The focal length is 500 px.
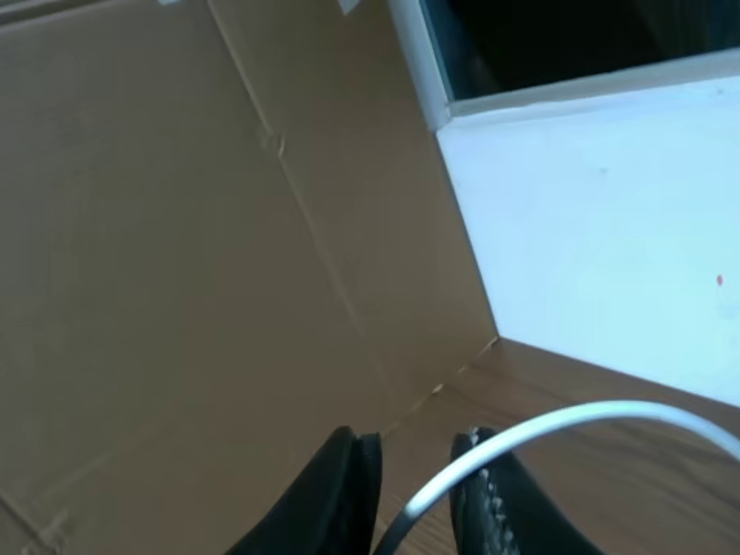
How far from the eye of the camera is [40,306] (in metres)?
0.470

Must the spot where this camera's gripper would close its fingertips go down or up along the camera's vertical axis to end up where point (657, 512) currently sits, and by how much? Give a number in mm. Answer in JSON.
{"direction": "down", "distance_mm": 196}

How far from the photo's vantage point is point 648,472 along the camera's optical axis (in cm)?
50.1

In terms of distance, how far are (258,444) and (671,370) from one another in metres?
0.503

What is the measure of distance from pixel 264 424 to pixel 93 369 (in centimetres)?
19.4

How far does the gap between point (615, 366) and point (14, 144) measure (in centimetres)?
69.6

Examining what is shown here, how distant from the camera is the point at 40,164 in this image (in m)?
0.457

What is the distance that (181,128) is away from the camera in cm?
51.5

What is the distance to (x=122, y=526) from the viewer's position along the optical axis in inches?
21.03

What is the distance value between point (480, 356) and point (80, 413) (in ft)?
1.754

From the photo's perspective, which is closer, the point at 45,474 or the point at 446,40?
the point at 45,474

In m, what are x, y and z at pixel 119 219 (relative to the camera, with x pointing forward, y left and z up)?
(0.495, 0.235, 0.055)

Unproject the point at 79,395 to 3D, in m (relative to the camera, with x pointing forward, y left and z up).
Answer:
(0.495, 0.272, -0.111)

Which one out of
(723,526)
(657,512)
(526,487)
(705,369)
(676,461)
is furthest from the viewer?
(705,369)

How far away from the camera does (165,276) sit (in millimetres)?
523

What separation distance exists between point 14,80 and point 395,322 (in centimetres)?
47.3

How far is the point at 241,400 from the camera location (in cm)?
58.4

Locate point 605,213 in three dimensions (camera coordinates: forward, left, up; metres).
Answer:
(0.544, -0.267, 0.073)

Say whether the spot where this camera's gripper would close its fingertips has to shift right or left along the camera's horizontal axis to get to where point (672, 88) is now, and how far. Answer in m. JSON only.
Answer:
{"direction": "right", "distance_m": 0.269}

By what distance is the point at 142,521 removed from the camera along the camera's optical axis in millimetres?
545

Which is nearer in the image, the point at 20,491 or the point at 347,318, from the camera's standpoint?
the point at 20,491

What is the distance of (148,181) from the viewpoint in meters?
0.505

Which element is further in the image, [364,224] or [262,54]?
[364,224]

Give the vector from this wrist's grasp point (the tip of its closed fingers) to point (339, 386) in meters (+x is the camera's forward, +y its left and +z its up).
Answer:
(0.562, 0.045, -0.107)

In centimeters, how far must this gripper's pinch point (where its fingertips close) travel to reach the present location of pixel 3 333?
48.5

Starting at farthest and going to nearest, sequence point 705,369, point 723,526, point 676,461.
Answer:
1. point 705,369
2. point 676,461
3. point 723,526

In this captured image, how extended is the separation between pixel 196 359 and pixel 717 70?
57.3 cm
